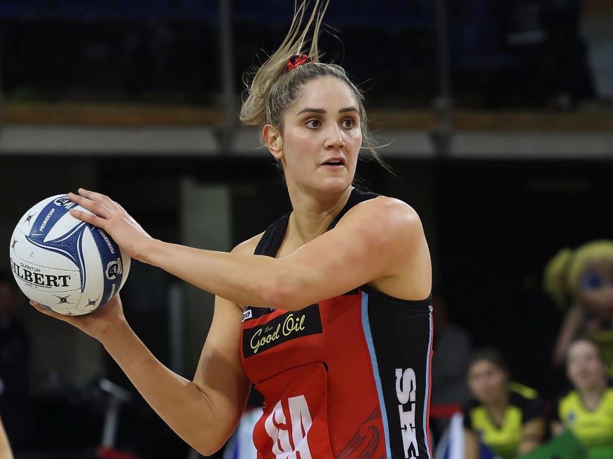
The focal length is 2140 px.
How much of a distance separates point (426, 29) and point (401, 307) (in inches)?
466

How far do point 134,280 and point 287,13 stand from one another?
319 cm

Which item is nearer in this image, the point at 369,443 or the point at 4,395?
the point at 369,443

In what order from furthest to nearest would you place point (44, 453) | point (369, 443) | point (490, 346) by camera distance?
1. point (490, 346)
2. point (44, 453)
3. point (369, 443)

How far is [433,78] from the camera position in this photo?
15956 mm

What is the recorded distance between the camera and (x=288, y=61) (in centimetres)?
478

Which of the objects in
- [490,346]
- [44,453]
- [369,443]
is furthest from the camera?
[490,346]

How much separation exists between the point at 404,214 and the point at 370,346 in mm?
273

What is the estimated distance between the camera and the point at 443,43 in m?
15.9

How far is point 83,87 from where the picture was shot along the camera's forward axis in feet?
47.9

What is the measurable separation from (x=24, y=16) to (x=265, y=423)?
10.2m

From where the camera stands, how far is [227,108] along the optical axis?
14.8m

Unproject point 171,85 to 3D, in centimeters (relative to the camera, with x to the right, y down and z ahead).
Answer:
(-95, -102, 1504)

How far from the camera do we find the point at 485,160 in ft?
55.0

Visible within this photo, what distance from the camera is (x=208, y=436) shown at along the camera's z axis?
15.5ft

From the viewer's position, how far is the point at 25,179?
17.8m

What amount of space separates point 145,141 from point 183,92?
1.77 feet

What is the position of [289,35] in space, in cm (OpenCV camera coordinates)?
(-4, -47, 513)

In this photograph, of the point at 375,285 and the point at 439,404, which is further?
the point at 439,404

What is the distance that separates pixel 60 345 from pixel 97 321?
13.5 m

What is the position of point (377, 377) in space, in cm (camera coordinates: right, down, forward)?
(14, 29, 425)

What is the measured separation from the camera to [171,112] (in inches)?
588

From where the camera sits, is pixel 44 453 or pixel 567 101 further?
pixel 567 101
